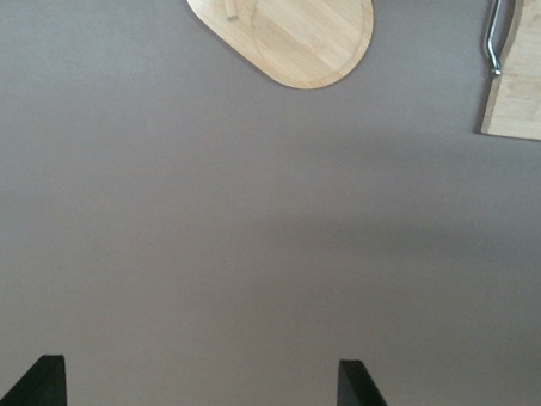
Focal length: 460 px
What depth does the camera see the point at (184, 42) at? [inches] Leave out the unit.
19.9
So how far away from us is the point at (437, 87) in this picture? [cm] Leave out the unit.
53.7
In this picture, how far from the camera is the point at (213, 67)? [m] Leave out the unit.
0.514
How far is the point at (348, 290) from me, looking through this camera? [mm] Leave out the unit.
591
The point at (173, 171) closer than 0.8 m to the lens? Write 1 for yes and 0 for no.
1
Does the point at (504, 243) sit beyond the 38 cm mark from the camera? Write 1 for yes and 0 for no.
1
